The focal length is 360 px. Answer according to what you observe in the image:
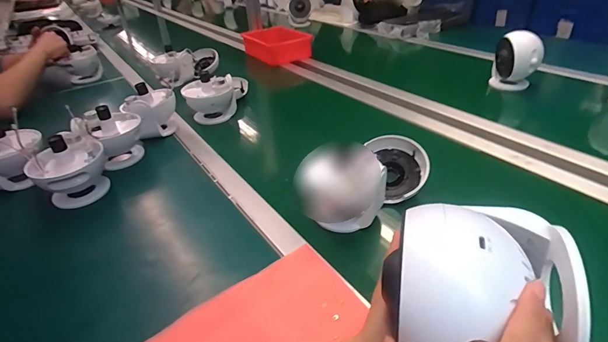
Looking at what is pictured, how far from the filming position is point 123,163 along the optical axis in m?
0.73

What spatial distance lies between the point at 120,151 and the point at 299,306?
51.8 cm

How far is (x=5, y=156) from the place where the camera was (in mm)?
618

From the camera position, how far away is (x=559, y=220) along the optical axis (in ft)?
1.81

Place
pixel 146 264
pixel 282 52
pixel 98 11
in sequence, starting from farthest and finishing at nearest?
pixel 98 11 → pixel 282 52 → pixel 146 264

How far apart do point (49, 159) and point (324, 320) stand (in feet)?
1.75

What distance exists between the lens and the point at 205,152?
0.75 metres

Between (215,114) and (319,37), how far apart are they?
1.26 m

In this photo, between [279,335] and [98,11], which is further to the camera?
[98,11]

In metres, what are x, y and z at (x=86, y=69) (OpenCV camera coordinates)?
(-0.724, -0.337, 1.185)

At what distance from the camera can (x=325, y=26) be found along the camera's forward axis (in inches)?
75.11

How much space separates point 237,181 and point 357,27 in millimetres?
1329

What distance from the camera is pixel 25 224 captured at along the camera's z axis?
0.60m

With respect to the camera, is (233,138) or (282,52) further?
(282,52)

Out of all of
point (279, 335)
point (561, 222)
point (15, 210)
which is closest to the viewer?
point (279, 335)

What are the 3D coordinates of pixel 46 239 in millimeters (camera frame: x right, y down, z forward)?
(-408, 109, 566)

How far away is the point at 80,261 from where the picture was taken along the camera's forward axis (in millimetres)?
503

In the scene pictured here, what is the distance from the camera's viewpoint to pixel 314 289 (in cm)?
42.5

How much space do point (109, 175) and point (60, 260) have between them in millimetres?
228

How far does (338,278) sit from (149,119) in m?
0.54

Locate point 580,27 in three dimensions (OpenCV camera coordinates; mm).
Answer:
(1705, -882, 2197)

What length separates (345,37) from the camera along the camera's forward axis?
1794 mm

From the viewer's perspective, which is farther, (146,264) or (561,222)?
(561,222)
